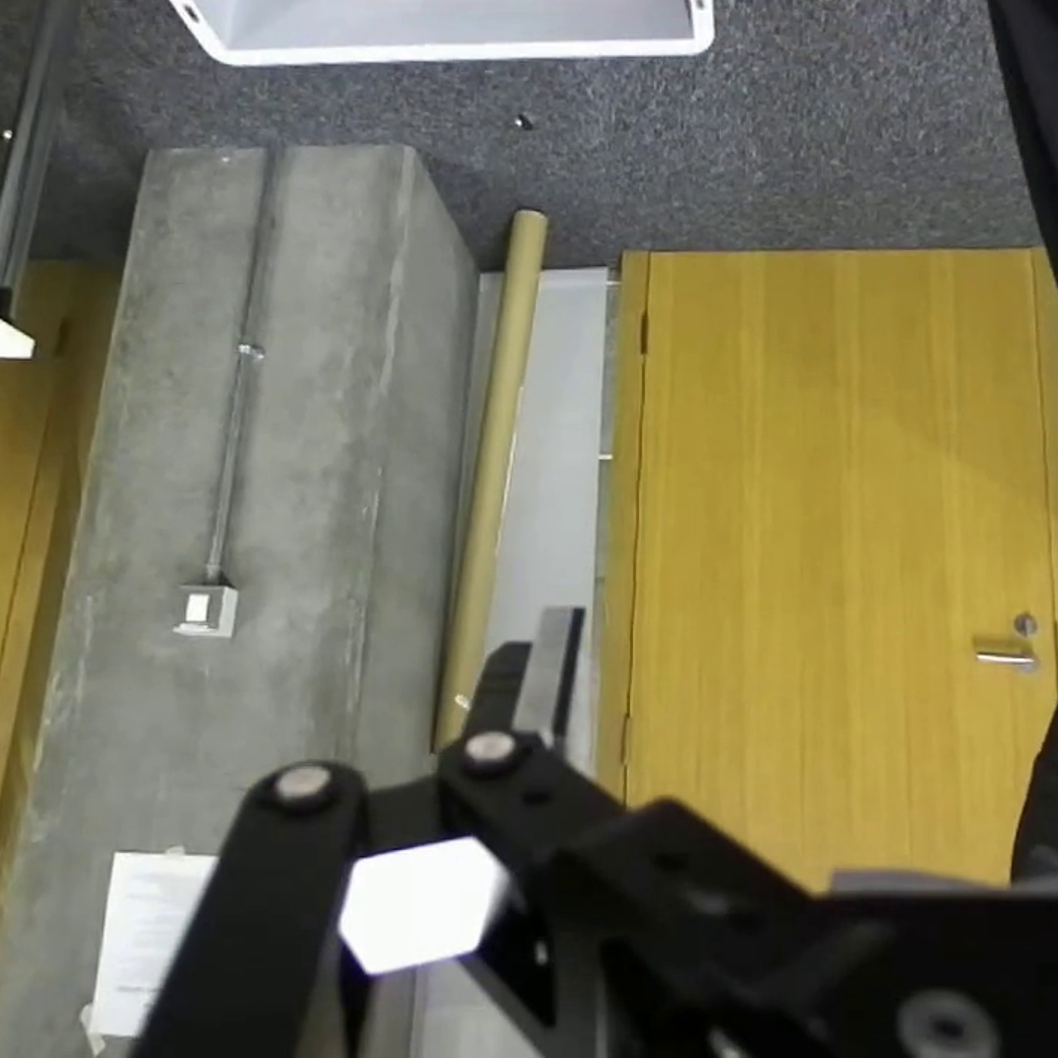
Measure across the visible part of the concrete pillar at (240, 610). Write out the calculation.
Actual span ≈ 73.4 cm
Edges: (66, 577), (439, 649)
Span in the image = √((439 − 66)² + (649 − 577)²) = 380 px
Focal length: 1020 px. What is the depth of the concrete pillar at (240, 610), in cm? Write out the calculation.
Depth = focal length × actual span / span in the image = 1020 × 73.4 / 380 = 197.0 cm
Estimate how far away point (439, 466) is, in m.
2.296
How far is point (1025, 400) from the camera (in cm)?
235.5
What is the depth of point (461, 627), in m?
2.288
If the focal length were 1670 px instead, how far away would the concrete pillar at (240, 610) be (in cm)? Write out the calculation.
Depth = focal length × actual span / span in the image = 1670 × 73.4 / 380 = 322.6 cm
